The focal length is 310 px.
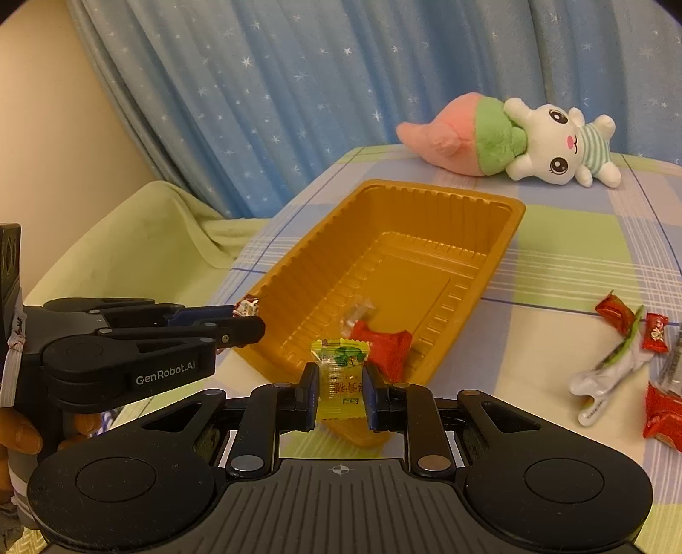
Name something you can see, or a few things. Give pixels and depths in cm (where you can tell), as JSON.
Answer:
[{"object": "green-covered seat", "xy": [127, 252], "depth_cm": 99.7}, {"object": "plush rabbit", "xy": [512, 137], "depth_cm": 36.1}, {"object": "yellow wrapped candy", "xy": [339, 375], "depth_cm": 13.9}, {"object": "clear wrapped candy", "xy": [358, 311]}, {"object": "red packet", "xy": [384, 347], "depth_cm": 26.8}]

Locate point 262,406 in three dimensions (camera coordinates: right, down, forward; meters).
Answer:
(-0.021, 0.030, 0.080)

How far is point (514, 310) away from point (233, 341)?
0.246 metres

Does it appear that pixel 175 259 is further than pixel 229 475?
Yes

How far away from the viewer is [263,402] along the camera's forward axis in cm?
8.3

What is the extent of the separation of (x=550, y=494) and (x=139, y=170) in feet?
5.378

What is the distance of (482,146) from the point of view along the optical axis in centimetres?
37.5

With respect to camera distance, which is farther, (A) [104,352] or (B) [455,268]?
(B) [455,268]

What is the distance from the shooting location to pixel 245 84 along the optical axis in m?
0.725

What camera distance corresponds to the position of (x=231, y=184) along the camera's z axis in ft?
3.931

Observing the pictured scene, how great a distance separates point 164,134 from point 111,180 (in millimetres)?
366

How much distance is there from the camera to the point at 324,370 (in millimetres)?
139

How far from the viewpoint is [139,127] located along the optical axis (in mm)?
1006

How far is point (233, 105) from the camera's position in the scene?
0.886 m

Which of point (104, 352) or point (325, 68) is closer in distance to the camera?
point (104, 352)

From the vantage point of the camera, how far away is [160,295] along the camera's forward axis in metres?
1.135

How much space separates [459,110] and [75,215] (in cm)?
145.7

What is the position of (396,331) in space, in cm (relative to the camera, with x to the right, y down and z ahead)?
(5.4, 3.5, 30.5)
